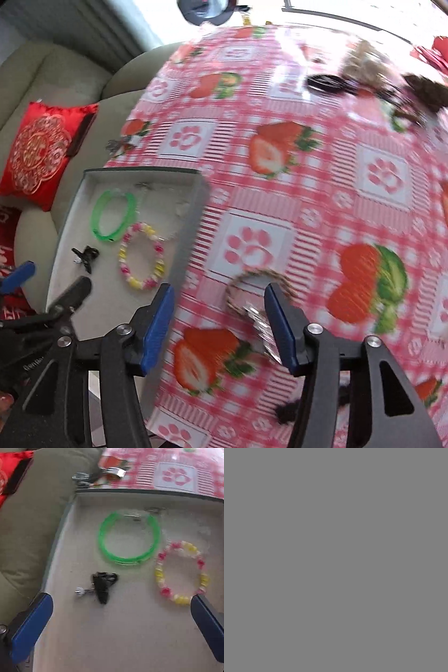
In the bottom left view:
lens-to-heart charm seen at (202, 531) distance: 19 cm
lens-to-metal clip seen at (98, 476) distance: 27 cm
lens-to-spot at (99, 551) distance: 21 cm
lens-to-small black clip seen at (103, 584) distance: 18 cm
lens-to-spot at (187, 449) distance: 25 cm
lens-to-spot at (10, 589) distance: 35 cm
range to the spot at (87, 463): 42 cm
